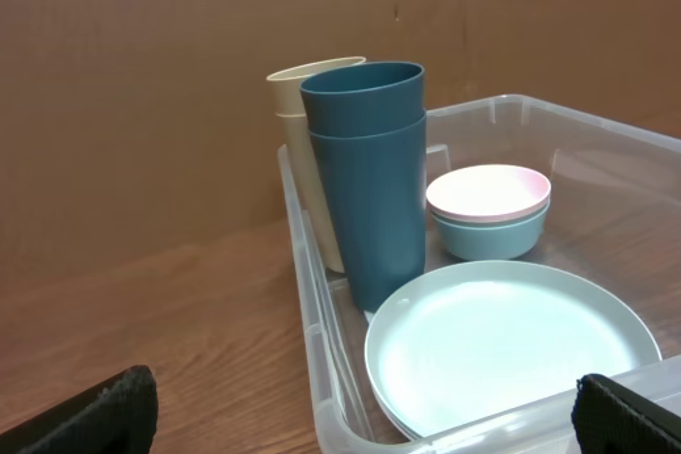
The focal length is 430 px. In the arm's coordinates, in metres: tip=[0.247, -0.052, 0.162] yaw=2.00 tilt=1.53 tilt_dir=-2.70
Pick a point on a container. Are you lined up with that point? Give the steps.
Container: at (665, 223)
Spot straight below the gripper: below the image
Error right in the image: about 0.210 m
Error up in the image: about 0.218 m
Image right, in the arm's axes = (cos(yaw), sin(yaw)) = (cos(2.00), sin(2.00)) = (-0.416, 0.909)
Image up, in the arm's axes = (-sin(yaw), cos(yaw)) = (-0.909, -0.416)
Move = error right * image right + error up * image up = 0.210 * (-0.416, 0.909) + 0.218 * (-0.909, -0.416) = (-0.286, 0.100) m
New position = tip + move = (0.247, -0.052) + (-0.286, 0.100) = (-0.039, 0.048) m
Distance to move = sqrt((-0.286)^2 + 0.100^2) = 0.303 m
Lined up (within 0.02 m)? 0.303 >= 0.02, so no
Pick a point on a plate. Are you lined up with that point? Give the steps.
Plate: at (491, 332)
Spot straight below the gripper: below the image
Error right in the image: about 0.070 m
Error up in the image: about 0.184 m
Image right, in the arm's axes = (cos(yaw), sin(yaw)) = (cos(2.00), sin(2.00)) = (-0.416, 0.909)
Image up, in the arm's axes = (-sin(yaw), cos(yaw)) = (-0.909, -0.416)
Move = error right * image right + error up * image up = 0.070 * (-0.416, 0.909) + 0.184 * (-0.909, -0.416) = (-0.196, -0.013) m
New position = tip + move = (0.247, -0.052) + (-0.196, -0.013) = (0.051, -0.065) m
Distance to move = sqrt((-0.196)^2 + (-0.013)^2) = 0.196 m
Lined up (within 0.02 m)? 0.196 >= 0.02, so no
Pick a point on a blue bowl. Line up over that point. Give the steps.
Blue bowl: at (479, 242)
Spot straight below the gripper: below the image
Error right in the image: about 0.082 m
Error up in the image: about 0.273 m
Image right, in the arm's axes = (cos(yaw), sin(yaw)) = (cos(2.00), sin(2.00)) = (-0.416, 0.909)
Image up, in the arm's axes = (-sin(yaw), cos(yaw)) = (-0.909, -0.416)
Move = error right * image right + error up * image up = 0.082 * (-0.416, 0.909) + 0.273 * (-0.909, -0.416) = (-0.282, -0.039) m
New position = tip + move = (0.247, -0.052) + (-0.282, -0.039) = (-0.035, -0.091) m
Distance to move = sqrt((-0.282)^2 + (-0.039)^2) = 0.285 m
Lined up before moving (within 0.02 m)? 0.285 >= 0.02, so no
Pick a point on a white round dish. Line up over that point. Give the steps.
White round dish: at (494, 192)
Spot straight below the gripper: below the image
Error right in the image: about 0.106 m
Error up in the image: about 0.319 m
Image right, in the arm's axes = (cos(yaw), sin(yaw)) = (cos(2.00), sin(2.00)) = (-0.416, 0.909)
Image up, in the arm's axes = (-sin(yaw), cos(yaw)) = (-0.909, -0.416)
Move = error right * image right + error up * image up = 0.106 * (-0.416, 0.909) + 0.319 * (-0.909, -0.416) = (-0.334, -0.036) m
New position = tip + move = (0.247, -0.052) + (-0.334, -0.036) = (-0.087, -0.088) m
Distance to move = sqrt((-0.334)^2 + (-0.036)^2) = 0.336 m
Lined up before moving (within 0.02 m)? 0.336 >= 0.02, so no
